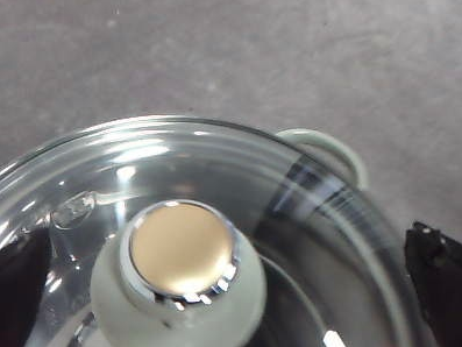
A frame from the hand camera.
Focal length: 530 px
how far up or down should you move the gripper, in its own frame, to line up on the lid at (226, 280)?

5.2 centimeters down

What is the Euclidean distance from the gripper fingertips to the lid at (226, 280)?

7.7 centimeters

